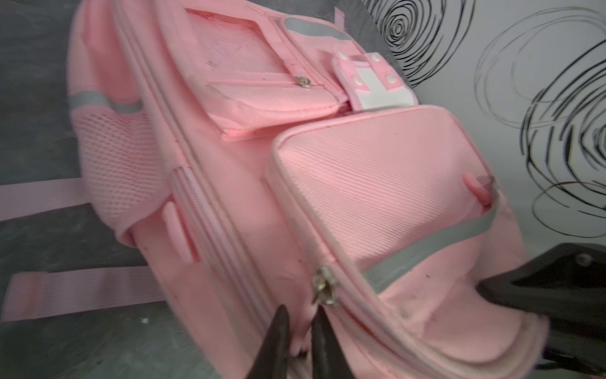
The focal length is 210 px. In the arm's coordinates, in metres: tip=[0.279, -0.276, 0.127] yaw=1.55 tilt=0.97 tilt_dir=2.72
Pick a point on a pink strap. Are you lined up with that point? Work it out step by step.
Pink strap: pixel (114, 280)
Going straight down, the gripper lands at: (299, 315)
Gap right in the image ≈ -0.088 m
Gap up in the image ≈ 0.017 m
Image right, in the arm's axes = (cos(yaw), sin(yaw)) = (cos(1.55), sin(1.55)) = (0.021, 1.000)
Image up, in the arm's axes = (-sin(yaw), cos(yaw)) = (-1.000, 0.021)
Move = gap right × image right + gap up × image up = -0.088 × (0.021, 1.000) + 0.017 × (-1.000, 0.021) = (-0.019, -0.088) m
Target = tip + move = (0.279, -0.276) + (-0.019, -0.088) = (0.260, -0.364) m
Distance to move = √((-0.019)² + (-0.088)²) = 0.090 m
Lined up (within 0.02 m)? 0.090 ≥ 0.02, so no
